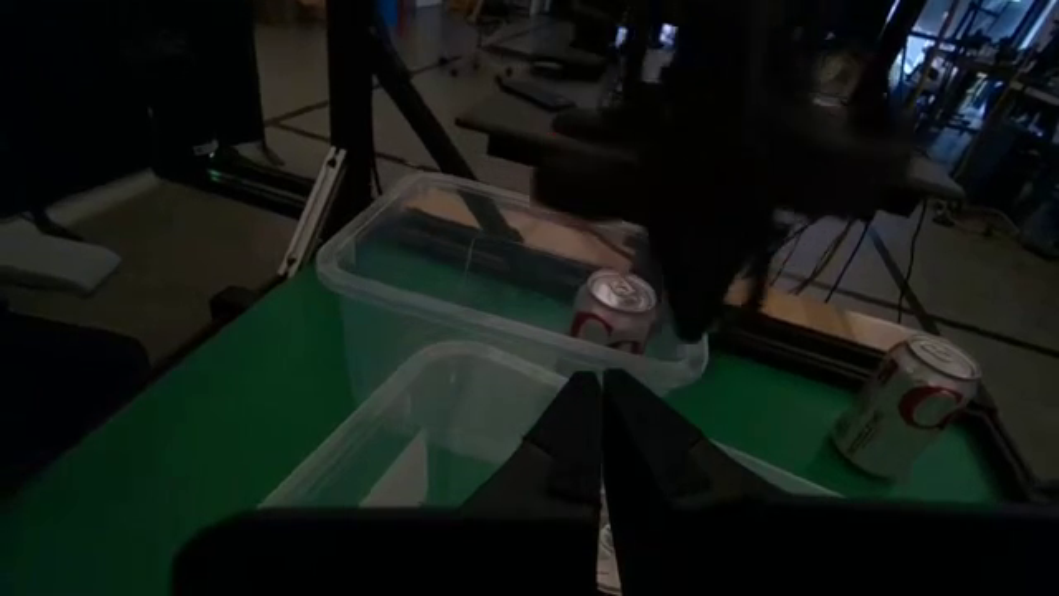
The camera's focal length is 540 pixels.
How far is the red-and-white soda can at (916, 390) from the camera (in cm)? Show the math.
True size ≈ 12.9 cm
Opposite edges: (851, 459), (956, 348)
Size in the image = √((956 - 851)² + (459 - 348)²) = 153 px
Depth = focal length · true size / size in the image = 540 · 12.9 / 153 = 45.5 cm
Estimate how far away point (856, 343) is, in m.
0.62
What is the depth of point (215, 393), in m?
0.43
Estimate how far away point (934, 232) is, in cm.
358.8
